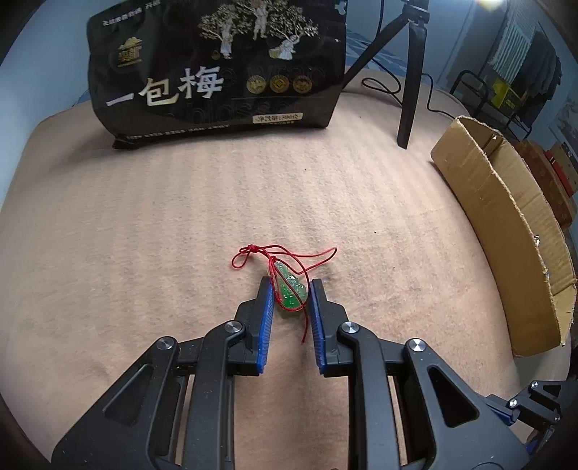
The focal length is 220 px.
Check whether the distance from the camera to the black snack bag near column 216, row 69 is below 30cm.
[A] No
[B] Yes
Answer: B
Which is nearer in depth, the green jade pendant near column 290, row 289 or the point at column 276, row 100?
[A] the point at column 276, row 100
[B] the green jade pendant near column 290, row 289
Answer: B
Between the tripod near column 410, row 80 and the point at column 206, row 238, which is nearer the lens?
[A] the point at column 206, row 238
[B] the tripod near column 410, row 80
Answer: A
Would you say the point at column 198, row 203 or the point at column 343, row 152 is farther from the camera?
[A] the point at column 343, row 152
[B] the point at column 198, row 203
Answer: A
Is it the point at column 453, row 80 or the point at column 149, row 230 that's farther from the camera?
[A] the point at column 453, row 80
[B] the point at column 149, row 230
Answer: A
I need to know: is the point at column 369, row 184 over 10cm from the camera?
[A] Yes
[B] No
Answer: A
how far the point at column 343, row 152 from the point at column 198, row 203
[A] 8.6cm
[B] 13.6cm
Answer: B
